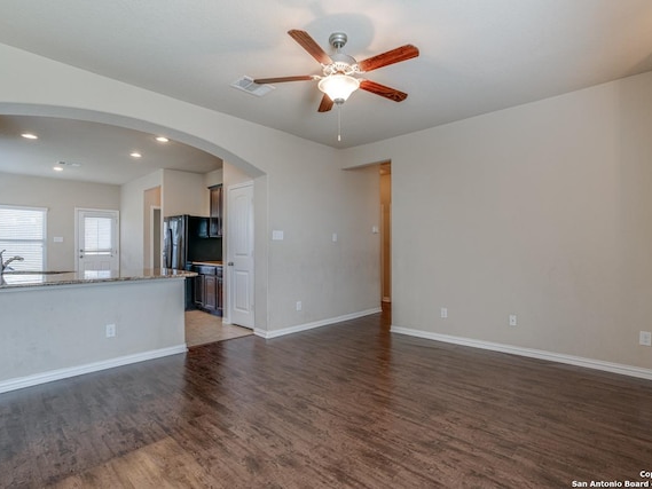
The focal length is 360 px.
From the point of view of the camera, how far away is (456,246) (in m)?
4.33

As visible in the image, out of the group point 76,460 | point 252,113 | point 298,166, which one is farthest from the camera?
point 298,166

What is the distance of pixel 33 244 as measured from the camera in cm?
793

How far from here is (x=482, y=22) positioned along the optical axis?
2.36 m

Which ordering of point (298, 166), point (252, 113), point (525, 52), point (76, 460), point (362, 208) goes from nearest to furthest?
point (76, 460) → point (525, 52) → point (252, 113) → point (298, 166) → point (362, 208)

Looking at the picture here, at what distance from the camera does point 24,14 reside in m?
2.37

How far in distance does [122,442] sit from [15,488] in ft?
1.64

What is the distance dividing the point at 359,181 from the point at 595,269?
3.54m

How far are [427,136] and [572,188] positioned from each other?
5.88ft

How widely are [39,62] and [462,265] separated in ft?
14.8

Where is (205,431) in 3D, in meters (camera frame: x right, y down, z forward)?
(-0.78, 1.22, 2.36)

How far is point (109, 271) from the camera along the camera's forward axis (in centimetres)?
418

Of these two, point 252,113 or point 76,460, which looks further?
point 252,113

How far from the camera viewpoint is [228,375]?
3.37m

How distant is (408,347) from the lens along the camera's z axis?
415 centimetres

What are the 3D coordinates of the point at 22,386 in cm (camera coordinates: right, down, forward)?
(-259, 122, 314)

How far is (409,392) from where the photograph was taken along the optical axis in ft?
9.53

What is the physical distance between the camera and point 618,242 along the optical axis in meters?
3.22

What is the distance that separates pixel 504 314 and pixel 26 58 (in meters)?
5.00

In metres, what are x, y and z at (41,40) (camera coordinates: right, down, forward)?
(-2.08, -1.50, 2.68)

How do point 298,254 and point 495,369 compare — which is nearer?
point 495,369

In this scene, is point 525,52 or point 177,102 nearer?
point 525,52

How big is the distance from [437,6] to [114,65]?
2.60 metres
